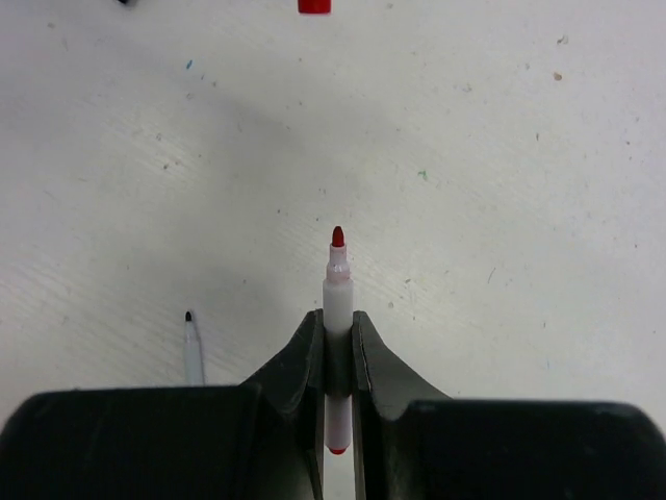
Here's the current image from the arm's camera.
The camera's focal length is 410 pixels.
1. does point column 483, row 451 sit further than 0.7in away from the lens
yes
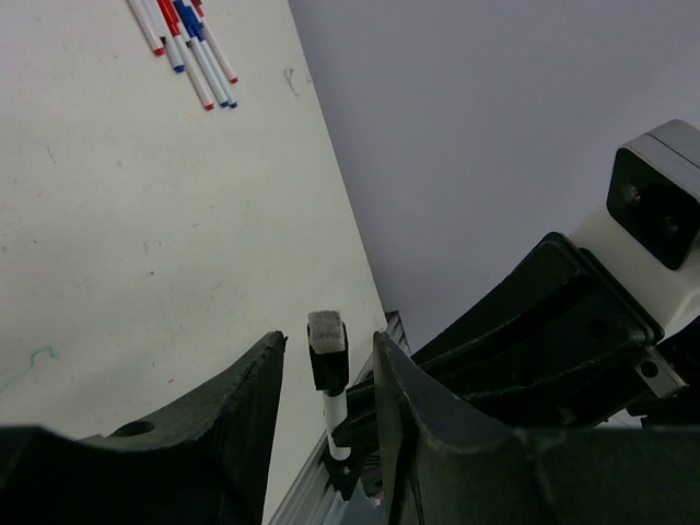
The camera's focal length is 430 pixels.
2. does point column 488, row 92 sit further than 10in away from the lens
yes
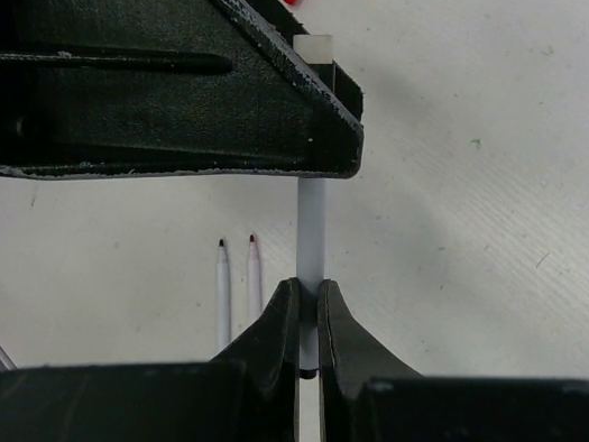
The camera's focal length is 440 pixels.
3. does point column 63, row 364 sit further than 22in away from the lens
no
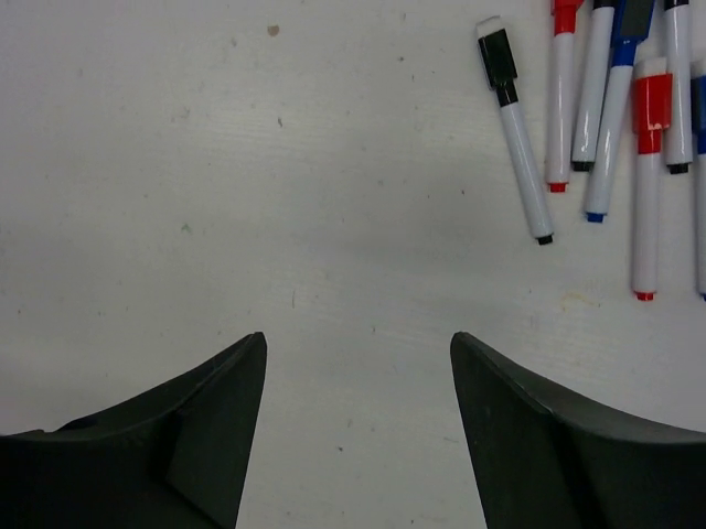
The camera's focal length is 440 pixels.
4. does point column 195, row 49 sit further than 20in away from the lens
no
